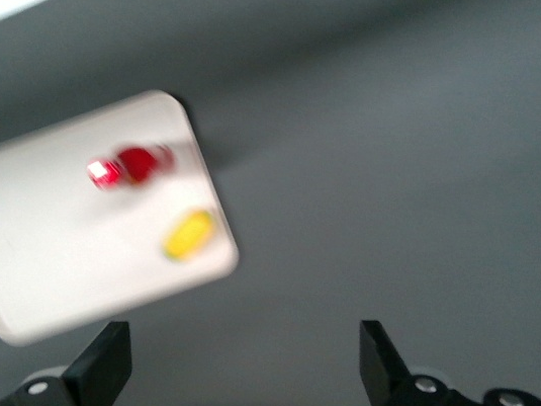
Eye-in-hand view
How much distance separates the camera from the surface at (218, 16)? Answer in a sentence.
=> The surface at (218, 16) sits about 51.2 cm away.
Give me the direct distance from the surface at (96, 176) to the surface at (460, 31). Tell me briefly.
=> approx 50.5 cm
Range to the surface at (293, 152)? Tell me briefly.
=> Estimated at 54.8 cm.
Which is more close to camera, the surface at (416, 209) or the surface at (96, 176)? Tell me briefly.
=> Should be the surface at (96, 176).
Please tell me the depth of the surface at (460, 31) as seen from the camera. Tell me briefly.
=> Depth: 53.1 cm.
